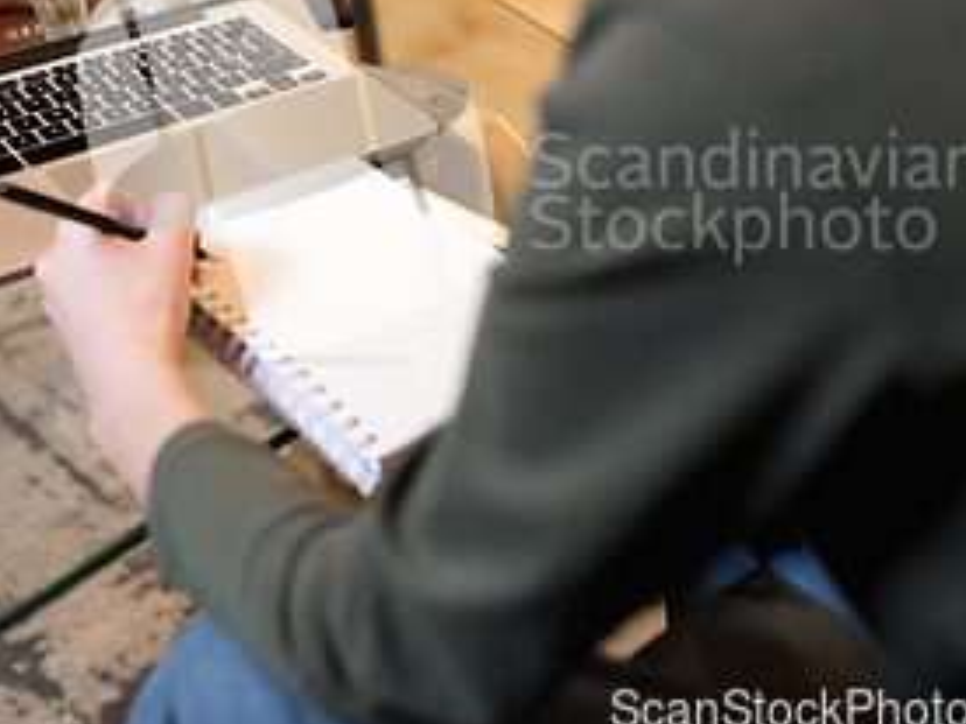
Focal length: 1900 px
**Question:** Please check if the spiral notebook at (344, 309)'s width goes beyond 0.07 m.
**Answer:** Yep.

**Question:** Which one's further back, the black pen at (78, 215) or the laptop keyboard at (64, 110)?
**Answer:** The laptop keyboard, by depth.

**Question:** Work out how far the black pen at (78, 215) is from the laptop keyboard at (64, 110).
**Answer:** I'd say 23.8 cm.

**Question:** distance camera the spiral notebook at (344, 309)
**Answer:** It's roughly 85.8 cm from the lens.

